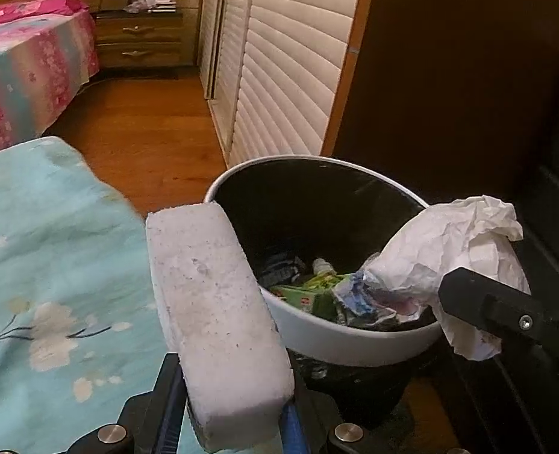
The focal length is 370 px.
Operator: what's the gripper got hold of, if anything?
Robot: a long white block
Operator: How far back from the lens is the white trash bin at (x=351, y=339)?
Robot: 6.5 inches.
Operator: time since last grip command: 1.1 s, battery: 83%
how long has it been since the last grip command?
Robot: it's been 1.1 s since the last grip command.
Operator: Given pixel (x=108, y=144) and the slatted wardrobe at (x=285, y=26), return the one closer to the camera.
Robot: The slatted wardrobe at (x=285, y=26).
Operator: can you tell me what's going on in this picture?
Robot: a gripper is holding a long white block near a trash bin with a white rim, in a room with a light blue floral cloth, a wooden floor and slatted doors.
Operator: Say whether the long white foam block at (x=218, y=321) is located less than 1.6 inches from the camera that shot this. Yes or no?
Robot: No.
